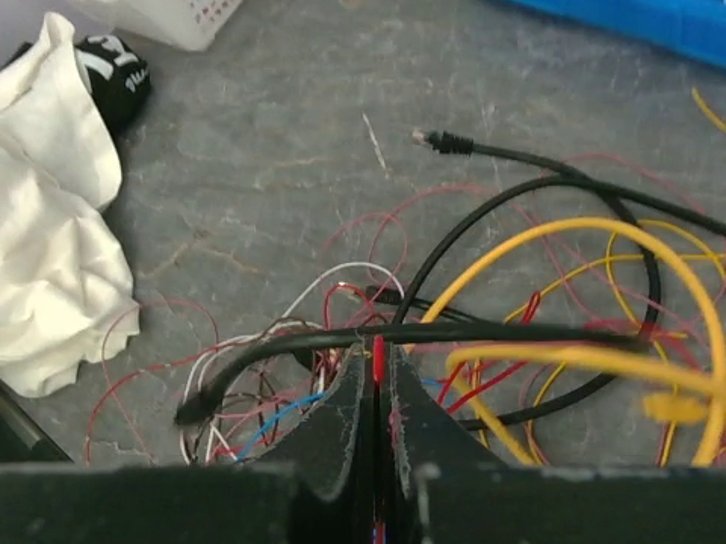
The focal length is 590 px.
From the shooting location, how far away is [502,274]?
0.37 meters

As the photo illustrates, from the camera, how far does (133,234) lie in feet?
1.63

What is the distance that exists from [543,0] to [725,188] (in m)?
0.18

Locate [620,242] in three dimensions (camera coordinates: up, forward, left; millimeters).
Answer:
(18, 353, -157)

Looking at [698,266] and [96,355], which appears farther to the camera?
[96,355]

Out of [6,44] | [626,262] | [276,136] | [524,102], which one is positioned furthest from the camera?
[6,44]

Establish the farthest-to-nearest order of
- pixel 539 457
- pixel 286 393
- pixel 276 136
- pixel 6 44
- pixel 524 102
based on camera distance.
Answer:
pixel 6 44 → pixel 276 136 → pixel 524 102 → pixel 286 393 → pixel 539 457

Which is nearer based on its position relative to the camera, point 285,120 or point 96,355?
point 96,355

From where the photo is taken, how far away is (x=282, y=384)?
0.39m

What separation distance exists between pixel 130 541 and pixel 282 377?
36.6 centimetres

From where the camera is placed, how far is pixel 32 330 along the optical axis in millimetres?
418

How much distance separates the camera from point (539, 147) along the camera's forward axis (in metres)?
0.40

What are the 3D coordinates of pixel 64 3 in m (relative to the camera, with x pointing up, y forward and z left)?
(0.276, 0.616, 0.306)

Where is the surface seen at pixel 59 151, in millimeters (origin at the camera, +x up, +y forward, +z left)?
(103, 517, 261)

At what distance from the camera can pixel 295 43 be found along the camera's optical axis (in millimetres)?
532

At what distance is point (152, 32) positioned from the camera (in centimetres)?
56.3

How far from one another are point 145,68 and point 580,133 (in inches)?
15.50

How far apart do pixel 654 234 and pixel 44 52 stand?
21.39 inches

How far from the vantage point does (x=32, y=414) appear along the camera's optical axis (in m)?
0.45

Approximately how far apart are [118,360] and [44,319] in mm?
59

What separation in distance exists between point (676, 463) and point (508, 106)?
10.26 inches

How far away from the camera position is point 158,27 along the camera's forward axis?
0.54 metres

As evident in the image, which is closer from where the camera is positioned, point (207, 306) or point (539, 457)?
point (539, 457)
